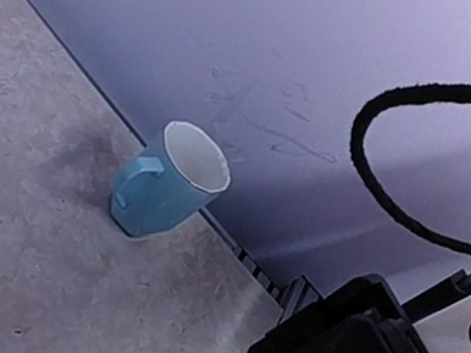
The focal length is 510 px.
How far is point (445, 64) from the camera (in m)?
0.546
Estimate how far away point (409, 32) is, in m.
0.551
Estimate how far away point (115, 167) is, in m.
0.569
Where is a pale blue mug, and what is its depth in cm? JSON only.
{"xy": [180, 192], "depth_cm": 46.1}
